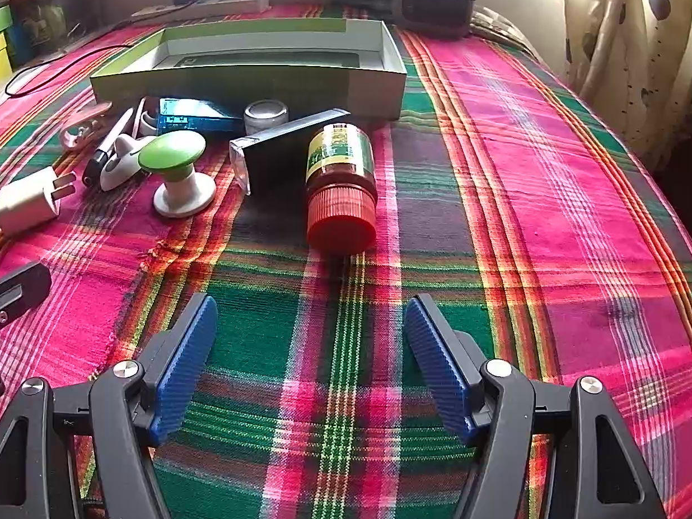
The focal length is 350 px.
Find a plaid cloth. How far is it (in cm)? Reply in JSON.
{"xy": [312, 447], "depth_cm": 8.9}
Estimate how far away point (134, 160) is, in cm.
16.2
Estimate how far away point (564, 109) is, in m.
0.270
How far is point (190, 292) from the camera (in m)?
0.131
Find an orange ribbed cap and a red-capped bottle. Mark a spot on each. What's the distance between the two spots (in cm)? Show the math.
Orange ribbed cap: at (340, 211), depth ~ 12.7 cm
Red-capped bottle: at (340, 176), depth ~ 13.8 cm
Gap across the image ~ 1.4 cm
Depth gap = 13.8 - 12.7 = 1.1 cm
Distance = sqrt(gap across the image**2 + depth gap**2) = sqrt(1.4**2 + 1.1**2) = 1.8 cm
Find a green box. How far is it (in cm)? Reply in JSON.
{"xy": [299, 55], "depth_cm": 31.8}
